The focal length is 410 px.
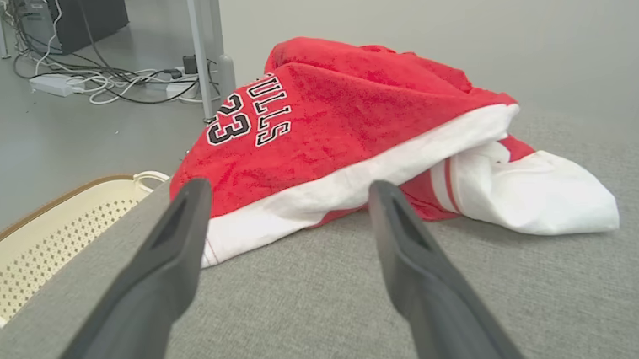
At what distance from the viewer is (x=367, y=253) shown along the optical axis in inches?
10.00

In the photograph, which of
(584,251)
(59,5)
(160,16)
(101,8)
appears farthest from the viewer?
(160,16)

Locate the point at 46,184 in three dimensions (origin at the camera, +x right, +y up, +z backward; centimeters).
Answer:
(-64.7, -1.2, -94.6)

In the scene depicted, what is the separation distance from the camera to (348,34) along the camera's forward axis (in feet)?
2.611

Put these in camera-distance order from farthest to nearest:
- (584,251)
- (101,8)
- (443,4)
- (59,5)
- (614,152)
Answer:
(101,8) > (59,5) > (443,4) > (614,152) > (584,251)

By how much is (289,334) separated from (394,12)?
665 mm

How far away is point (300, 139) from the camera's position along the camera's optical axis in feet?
0.903

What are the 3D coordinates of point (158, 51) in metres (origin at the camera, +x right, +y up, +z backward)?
(-0.675, 0.534, -1.678)

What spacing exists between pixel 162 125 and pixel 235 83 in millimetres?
337

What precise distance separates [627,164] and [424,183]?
19.0 cm

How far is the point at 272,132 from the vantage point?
282mm

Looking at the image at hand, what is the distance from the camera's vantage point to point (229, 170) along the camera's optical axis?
0.277 metres

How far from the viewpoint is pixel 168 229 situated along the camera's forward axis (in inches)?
3.42

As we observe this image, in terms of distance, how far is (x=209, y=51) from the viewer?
125.6 centimetres

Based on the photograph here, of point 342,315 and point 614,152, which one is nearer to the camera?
point 342,315

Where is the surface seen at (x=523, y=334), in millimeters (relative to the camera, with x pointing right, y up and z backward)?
(100, -76, -207)

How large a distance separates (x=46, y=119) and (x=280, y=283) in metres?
1.304

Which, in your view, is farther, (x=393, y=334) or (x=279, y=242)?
(x=279, y=242)

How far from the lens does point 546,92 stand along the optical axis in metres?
0.695

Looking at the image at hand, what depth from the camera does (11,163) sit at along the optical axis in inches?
39.84

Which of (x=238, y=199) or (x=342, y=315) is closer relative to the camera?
(x=342, y=315)

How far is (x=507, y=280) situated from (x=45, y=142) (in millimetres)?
1246

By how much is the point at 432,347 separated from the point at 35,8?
200.5cm
